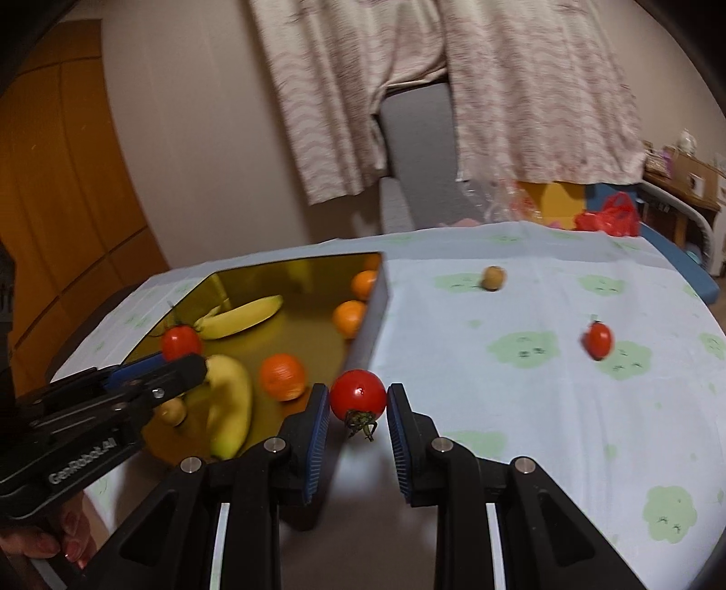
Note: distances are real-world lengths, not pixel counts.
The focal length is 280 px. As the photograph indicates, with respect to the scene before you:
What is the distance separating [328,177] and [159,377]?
41.45 inches

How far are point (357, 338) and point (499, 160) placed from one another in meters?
0.931

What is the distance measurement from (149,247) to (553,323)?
75.83 inches

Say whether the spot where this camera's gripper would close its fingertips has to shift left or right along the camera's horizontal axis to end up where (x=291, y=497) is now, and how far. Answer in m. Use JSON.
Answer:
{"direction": "left", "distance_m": 0.020}

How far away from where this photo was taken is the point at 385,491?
0.499 feet

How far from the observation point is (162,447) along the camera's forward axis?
20.3cm

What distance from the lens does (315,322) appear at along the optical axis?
31.5 centimetres

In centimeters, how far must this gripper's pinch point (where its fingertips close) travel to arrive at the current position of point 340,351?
14.1

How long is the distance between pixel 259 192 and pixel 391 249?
109.2 centimetres

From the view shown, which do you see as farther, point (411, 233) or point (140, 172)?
point (140, 172)

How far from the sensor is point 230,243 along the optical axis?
1415 mm

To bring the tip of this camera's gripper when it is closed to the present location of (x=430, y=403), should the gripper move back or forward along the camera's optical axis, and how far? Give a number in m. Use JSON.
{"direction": "forward", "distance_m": 0.070}

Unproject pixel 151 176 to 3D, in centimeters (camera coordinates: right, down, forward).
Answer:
(-120.8, -82.3, 115.0)

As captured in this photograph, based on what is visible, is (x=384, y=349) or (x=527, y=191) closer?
(x=384, y=349)

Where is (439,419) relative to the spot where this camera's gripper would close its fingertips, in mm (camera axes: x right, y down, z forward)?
(59, 38, 57)

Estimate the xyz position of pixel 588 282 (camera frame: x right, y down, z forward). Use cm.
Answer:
(28.6, -4.2, 25.3)

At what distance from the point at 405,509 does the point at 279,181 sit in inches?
53.37

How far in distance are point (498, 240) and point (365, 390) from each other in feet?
1.185

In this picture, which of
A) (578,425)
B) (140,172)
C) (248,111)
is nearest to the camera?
(578,425)

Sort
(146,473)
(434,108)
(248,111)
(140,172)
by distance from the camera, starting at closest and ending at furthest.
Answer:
(146,473)
(434,108)
(248,111)
(140,172)

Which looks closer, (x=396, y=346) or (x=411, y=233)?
(x=396, y=346)

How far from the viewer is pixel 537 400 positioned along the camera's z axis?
0.562ft

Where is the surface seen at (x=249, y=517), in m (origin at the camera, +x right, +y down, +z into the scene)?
(-0.026, 0.048, 0.050)

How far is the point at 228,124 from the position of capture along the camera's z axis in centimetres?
99.8

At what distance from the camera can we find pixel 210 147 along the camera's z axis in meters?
1.073

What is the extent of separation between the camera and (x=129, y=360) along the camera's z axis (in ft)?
0.827

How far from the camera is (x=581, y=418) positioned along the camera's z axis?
5.70 inches
